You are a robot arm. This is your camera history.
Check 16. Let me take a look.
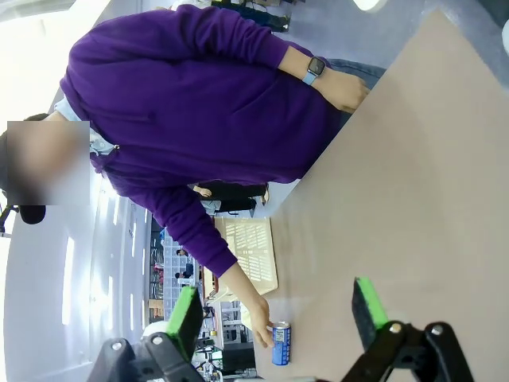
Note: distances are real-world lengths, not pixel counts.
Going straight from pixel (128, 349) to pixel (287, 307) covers 0.803 m.
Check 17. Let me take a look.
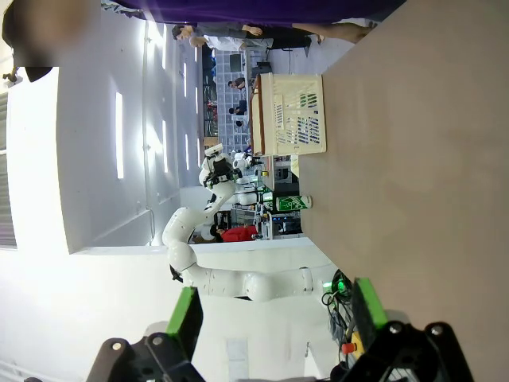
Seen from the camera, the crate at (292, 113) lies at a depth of 0.802 m.
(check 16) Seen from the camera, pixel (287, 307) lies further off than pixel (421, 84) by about 0.492 m.
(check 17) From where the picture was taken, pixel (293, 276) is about 1.084 m away.
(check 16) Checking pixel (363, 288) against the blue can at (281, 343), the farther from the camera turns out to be the blue can at (281, 343).
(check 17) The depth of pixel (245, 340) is 1.500 m.
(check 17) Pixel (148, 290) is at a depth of 1.525 m.
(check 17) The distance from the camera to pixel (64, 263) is 1.559 m.
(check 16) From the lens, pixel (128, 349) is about 0.094 m away.
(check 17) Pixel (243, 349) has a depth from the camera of 1.501 m.
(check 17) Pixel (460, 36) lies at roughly 0.240 m from the camera.
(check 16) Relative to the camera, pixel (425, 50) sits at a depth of 0.320 m.
